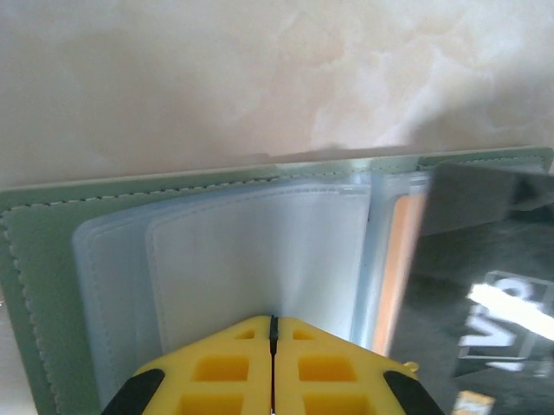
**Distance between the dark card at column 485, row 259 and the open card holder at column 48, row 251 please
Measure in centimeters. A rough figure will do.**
11

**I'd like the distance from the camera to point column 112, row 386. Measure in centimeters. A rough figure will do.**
8

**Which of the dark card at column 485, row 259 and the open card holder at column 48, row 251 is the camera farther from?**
dark card

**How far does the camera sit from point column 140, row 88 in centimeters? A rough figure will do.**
7

